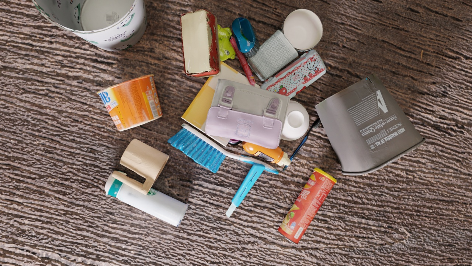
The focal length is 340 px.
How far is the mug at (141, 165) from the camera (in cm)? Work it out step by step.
Opposite edges: (152, 147), (130, 187)
Physical span across the view ≈ 12.1 cm
Apparent span = √((152 − 130)² + (187 − 147)²) = 46 px
Depth = focal length × physical span ÷ apparent span = 340 × 12.1 ÷ 46 = 89.4 cm
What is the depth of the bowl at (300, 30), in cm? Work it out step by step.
Opposite edges: (302, 8), (302, 51)
Physical span across the view ≈ 12.2 cm
Apparent span = 51 − 8 = 43 px
Depth = focal length × physical span ÷ apparent span = 340 × 12.2 ÷ 43 = 96.5 cm
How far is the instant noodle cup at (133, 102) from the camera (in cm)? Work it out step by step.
Opposite edges: (107, 110), (157, 94)
Physical span across the view ≈ 13.8 cm
Apparent span = √((157 − 107)² + (110 − 94)²) = 52 px
Depth = focal length × physical span ÷ apparent span = 340 × 13.8 ÷ 52 = 90.2 cm
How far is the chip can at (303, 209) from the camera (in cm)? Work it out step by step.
Opposite edges: (326, 173), (286, 237)
Physical span across the view ≈ 21.7 cm
Apparent span = √((326 − 286)² + (237 − 173)²) = 75 px
Depth = focal length × physical span ÷ apparent span = 340 × 21.7 ÷ 75 = 98.4 cm
